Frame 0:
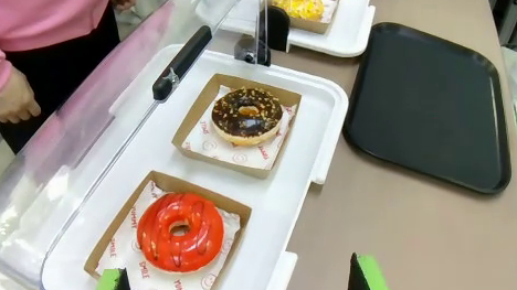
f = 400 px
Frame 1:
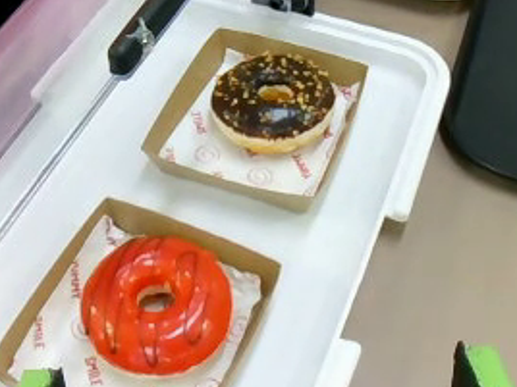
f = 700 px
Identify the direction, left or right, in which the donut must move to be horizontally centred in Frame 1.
right

